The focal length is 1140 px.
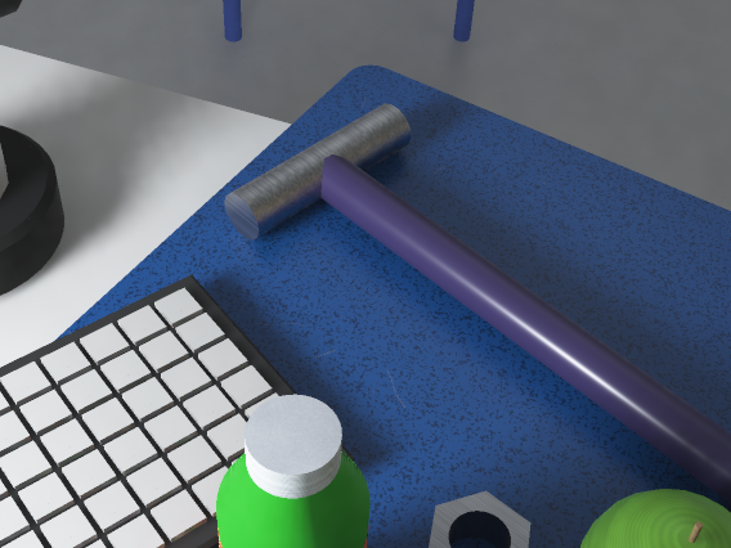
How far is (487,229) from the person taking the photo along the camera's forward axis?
1.968 ft

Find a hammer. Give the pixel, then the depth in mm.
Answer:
(503, 304), 533 mm

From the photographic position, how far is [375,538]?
47.2 cm

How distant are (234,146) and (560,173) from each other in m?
0.183

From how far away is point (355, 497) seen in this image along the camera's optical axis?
0.373 meters

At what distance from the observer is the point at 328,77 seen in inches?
71.44

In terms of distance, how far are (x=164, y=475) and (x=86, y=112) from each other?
266mm

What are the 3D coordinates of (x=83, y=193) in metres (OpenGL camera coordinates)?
(-0.150, 0.043, -0.609)

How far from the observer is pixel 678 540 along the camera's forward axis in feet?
1.319

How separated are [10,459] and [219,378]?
0.092 meters

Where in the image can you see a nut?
(490,529)

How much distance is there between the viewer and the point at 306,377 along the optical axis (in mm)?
528

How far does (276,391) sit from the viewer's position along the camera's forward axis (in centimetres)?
50.4

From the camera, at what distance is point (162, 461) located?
18.64 inches

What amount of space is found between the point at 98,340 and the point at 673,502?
0.847 feet

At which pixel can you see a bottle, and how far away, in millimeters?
(287, 510), 357 millimeters

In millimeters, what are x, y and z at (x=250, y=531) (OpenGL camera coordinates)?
(-36, -82, -364)
